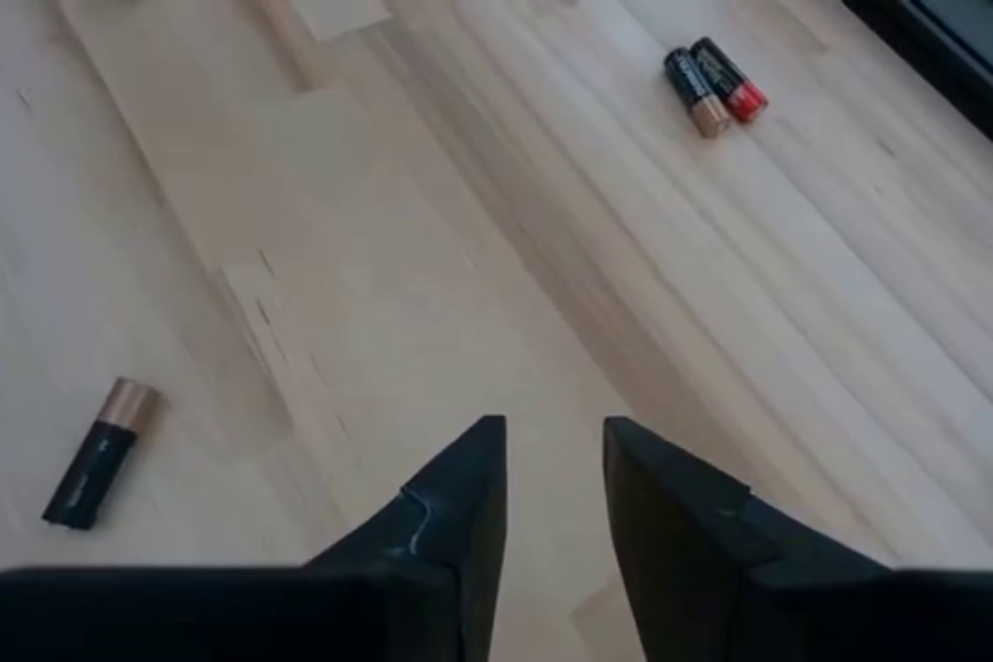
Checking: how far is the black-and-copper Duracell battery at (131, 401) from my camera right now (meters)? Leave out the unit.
0.20
